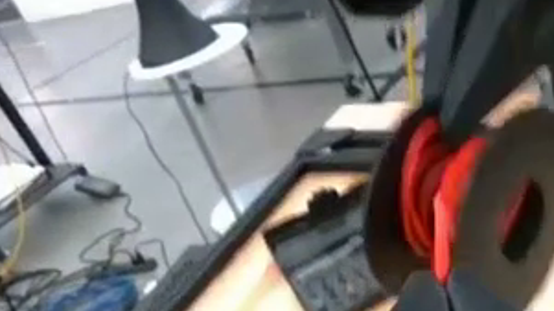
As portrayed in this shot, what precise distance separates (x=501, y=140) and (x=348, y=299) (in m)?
0.38

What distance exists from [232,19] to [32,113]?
166.1 cm

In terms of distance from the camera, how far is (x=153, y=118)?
3.60 metres

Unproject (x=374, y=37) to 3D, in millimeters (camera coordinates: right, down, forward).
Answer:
(549, -656, 3336)

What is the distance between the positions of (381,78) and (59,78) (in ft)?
8.77

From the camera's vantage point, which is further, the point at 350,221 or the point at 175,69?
the point at 175,69

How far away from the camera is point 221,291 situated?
0.63 metres

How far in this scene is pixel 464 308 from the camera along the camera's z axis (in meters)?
0.08

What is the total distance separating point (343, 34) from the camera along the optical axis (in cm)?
304.0

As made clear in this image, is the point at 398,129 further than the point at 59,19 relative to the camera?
No

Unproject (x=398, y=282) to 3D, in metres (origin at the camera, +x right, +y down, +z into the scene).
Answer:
(0.036, 0.038, 0.174)

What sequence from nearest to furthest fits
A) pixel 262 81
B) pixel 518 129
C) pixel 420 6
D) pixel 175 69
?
pixel 518 129, pixel 420 6, pixel 175 69, pixel 262 81

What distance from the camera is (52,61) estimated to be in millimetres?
5099

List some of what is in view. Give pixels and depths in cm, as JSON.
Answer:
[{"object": "small round black reel", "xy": [507, 205], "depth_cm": 16.8}]

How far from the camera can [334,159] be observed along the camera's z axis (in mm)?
751

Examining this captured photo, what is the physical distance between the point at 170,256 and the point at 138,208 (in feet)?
1.62

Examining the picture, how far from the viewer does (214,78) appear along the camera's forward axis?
3.85m

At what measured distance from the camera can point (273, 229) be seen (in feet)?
2.19
